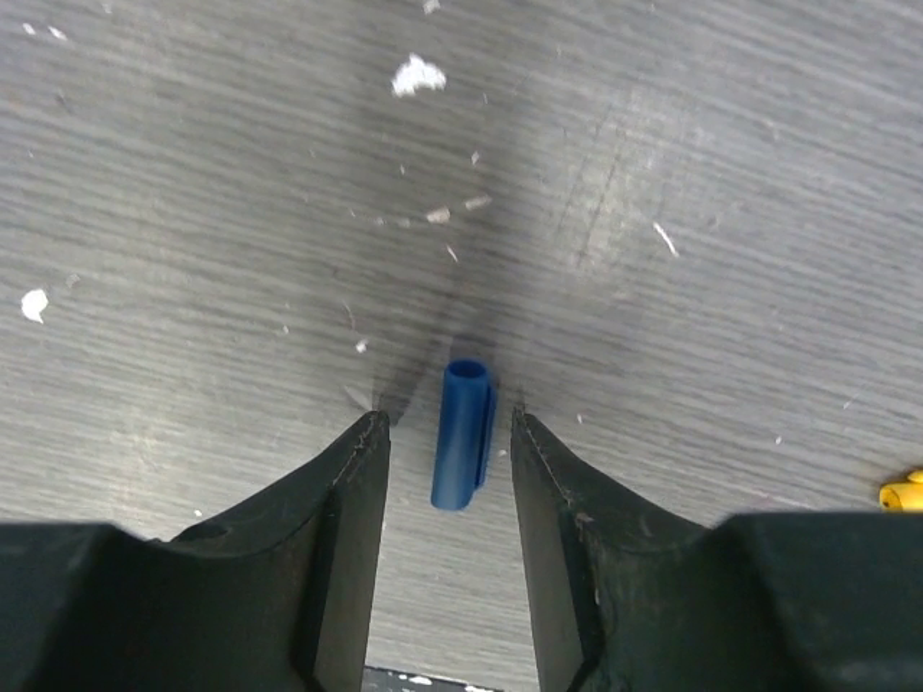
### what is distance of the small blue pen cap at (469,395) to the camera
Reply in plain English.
Close to 6 inches.

